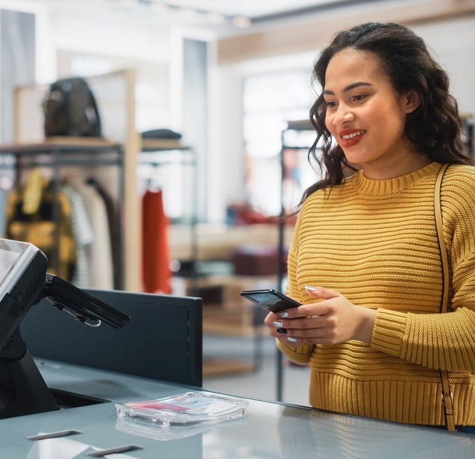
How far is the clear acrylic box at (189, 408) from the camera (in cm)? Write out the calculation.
Opposite edges: (117, 416), (247, 402)
Actual span ≈ 23.0 cm
Apparent span = √((247 − 117)² + (416 − 402)²) = 131 px
Focal length ≈ 800 px
Depth = focal length × actual span / apparent span = 800 × 23.0 / 131 = 140.5 cm
